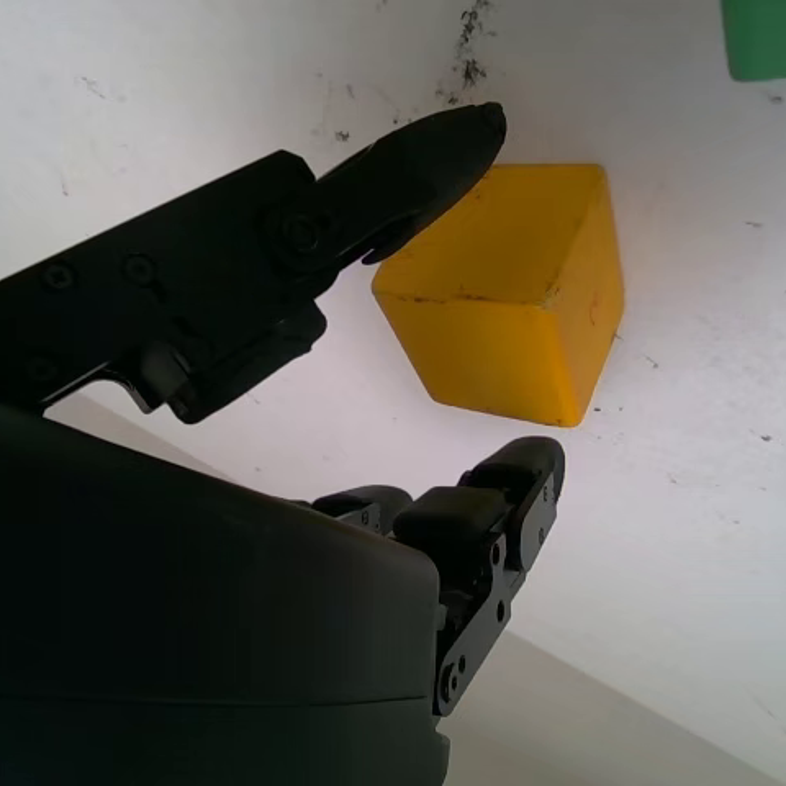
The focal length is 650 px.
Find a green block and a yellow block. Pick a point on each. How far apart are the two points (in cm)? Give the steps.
Green block: at (780, 40), depth ≈ 7.5 cm
Yellow block: at (500, 302), depth ≈ 14.5 cm
Difference across the image ≈ 3.0 cm
Depth difference = 14.5 - 7.5 = 7.0 cm
Distance = sqrt(difference across the image^2 + depth difference^2) = sqrt(3.0^2 + 7.0^2) = 7.6 cm
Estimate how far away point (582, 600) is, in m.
0.466
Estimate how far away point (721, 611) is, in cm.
37.2
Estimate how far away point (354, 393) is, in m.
0.344
